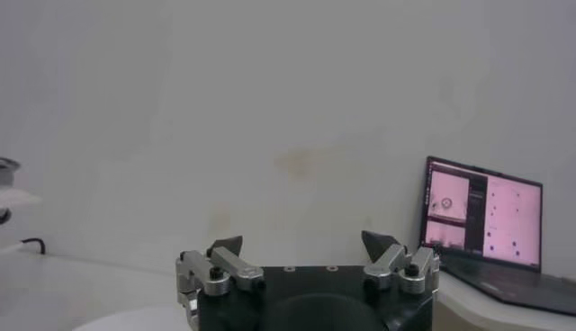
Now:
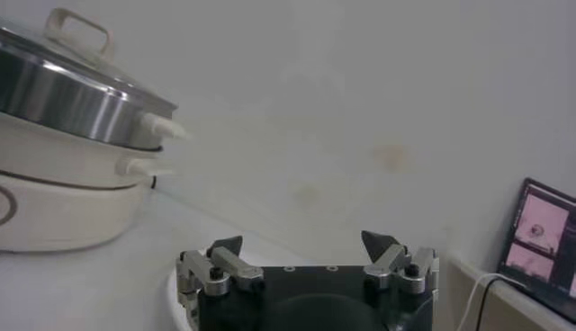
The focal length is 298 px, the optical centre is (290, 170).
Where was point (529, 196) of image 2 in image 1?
[434, 173]
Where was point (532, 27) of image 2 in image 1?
[401, 17]
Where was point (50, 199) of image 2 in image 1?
out of view
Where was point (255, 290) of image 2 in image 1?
on the gripper
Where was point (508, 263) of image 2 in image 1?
[428, 241]
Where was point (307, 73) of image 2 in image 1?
[193, 95]
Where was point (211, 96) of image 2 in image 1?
[93, 138]
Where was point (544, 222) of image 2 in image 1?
[450, 194]
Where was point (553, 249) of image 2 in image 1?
[463, 217]
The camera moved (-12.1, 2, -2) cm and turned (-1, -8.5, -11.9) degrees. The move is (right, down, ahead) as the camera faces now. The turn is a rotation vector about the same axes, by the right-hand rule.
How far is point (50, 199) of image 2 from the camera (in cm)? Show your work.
In image 1: out of view, so can't triangulate
Depth: about 32.0 cm
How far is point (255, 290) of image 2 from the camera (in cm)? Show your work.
In image 1: it moves with the camera, so can't triangulate
Depth: about 14.9 cm
